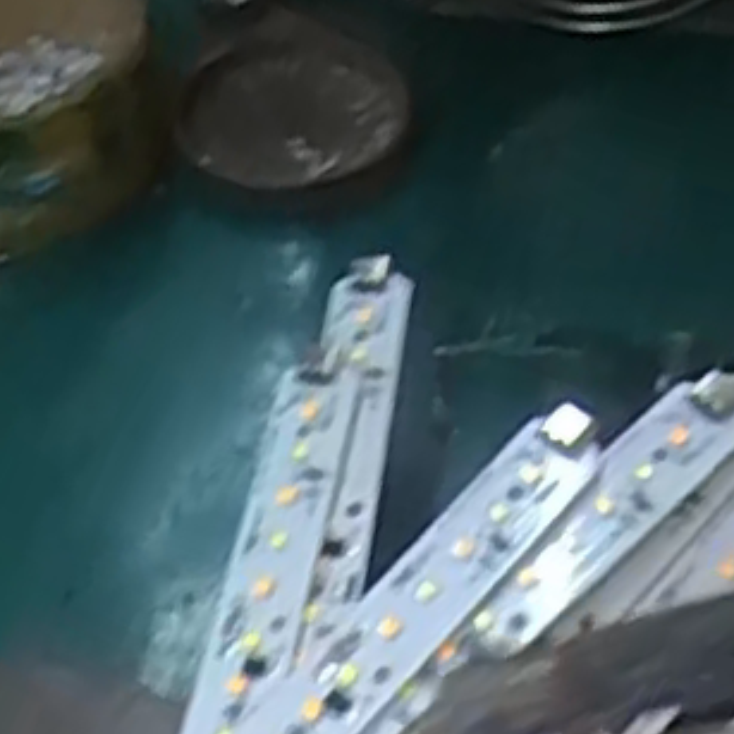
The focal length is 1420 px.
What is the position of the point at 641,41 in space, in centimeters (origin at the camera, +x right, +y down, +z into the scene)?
(8.0, -9.4, 41.2)

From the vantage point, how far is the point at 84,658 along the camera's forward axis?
28.2 cm

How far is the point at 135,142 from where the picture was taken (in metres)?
0.371

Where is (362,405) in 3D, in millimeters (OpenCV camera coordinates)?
(-1, 8, 294)

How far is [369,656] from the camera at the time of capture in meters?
0.256

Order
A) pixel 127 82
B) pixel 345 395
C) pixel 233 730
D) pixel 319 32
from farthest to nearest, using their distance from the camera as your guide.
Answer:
1. pixel 319 32
2. pixel 127 82
3. pixel 345 395
4. pixel 233 730

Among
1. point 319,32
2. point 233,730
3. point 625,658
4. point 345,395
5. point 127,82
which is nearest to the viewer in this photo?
point 625,658

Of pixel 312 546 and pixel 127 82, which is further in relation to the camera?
pixel 127 82

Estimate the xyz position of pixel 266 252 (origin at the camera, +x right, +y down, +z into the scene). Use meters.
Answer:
(-0.026, -0.030, 0.364)

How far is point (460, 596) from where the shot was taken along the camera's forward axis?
10.22 inches

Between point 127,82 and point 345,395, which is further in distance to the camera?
point 127,82

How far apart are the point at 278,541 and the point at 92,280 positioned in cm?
11.2

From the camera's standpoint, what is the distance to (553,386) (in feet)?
1.101

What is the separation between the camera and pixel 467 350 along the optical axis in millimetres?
343

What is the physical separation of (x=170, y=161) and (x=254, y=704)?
17.1 centimetres

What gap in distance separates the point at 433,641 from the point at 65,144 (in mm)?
169

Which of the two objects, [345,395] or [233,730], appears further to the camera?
[345,395]

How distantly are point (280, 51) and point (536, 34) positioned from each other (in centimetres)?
7.6

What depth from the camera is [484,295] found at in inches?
14.13

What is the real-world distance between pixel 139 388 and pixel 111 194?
0.061m

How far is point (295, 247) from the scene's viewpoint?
0.365 m

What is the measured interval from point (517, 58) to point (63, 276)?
0.153 meters

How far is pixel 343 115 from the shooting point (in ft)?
1.294
